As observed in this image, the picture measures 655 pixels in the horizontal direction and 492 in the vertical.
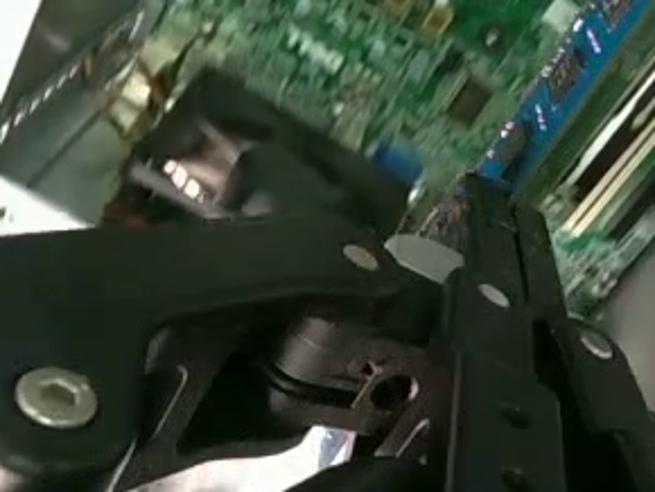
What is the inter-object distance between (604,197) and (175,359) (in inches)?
12.94

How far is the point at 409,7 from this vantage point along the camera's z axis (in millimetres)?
380

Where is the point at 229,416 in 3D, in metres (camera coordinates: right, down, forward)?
(-0.012, 0.021, 0.109)

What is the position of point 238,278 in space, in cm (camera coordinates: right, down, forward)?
(-1.0, 0.4, 10.1)

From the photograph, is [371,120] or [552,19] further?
[371,120]

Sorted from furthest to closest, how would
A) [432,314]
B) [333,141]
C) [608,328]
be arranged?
[608,328] > [333,141] > [432,314]

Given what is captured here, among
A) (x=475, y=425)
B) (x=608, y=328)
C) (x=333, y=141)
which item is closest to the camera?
(x=475, y=425)

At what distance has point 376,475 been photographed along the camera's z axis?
87 mm

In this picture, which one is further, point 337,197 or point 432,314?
point 337,197

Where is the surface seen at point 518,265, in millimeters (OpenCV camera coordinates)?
(30, 3, 139)

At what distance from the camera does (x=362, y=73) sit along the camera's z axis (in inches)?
15.67

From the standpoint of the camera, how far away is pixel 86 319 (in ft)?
0.28

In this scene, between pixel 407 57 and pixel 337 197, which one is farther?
pixel 407 57

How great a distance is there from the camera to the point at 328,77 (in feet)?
1.32

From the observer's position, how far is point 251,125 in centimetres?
33.8

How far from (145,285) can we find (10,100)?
8.12 inches

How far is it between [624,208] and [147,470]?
0.35m

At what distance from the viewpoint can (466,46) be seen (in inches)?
15.17

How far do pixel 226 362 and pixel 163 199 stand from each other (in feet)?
0.58

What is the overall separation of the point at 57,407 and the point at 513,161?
0.11m

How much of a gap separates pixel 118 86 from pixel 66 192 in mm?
76

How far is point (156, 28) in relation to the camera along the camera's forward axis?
0.40 metres

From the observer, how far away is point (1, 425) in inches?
2.78
